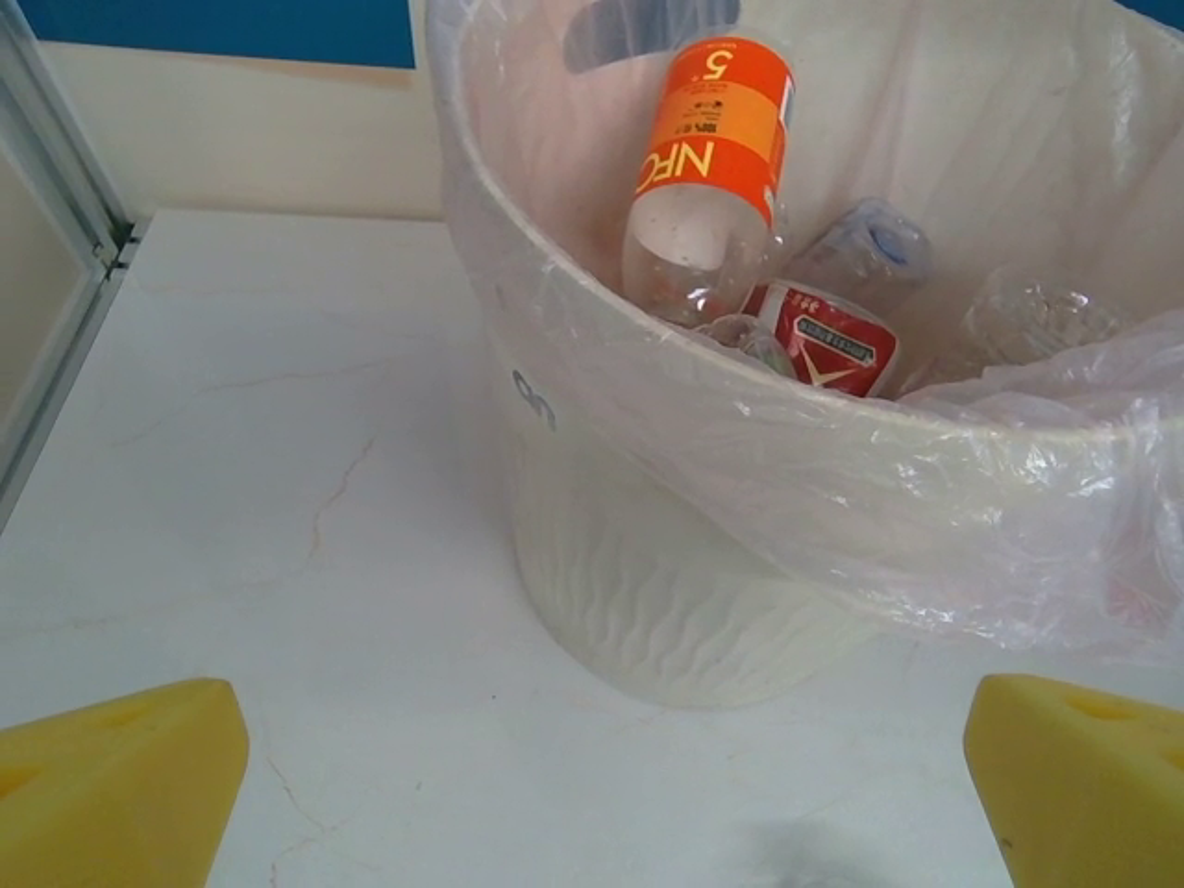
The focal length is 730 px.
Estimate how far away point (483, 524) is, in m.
0.46
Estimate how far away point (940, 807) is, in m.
0.39
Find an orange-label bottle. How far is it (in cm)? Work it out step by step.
Position in the image: (716, 137)
Edges: (659, 109), (785, 138)
Size in the image = √((785 − 659)² + (138 − 109)²) = 129 px
Actual size ≈ 5.3 cm
Distance from the camera = focal length × actual size ÷ size in the image = 730 × 5.3 ÷ 129 = 30.0 cm
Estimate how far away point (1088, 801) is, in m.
0.07
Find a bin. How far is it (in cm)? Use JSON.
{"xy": [726, 526], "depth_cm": 17.9}
